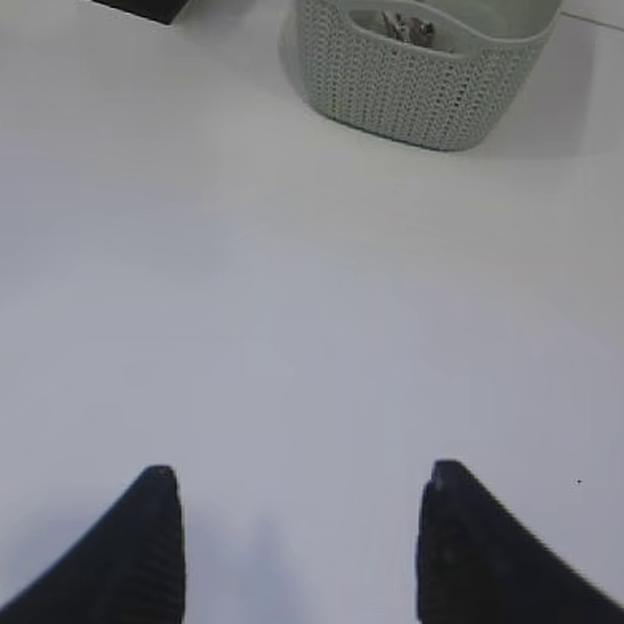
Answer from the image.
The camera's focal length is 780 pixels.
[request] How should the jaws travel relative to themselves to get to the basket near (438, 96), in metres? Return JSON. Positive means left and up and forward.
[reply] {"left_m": -0.088, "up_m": 0.004, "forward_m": 0.364}
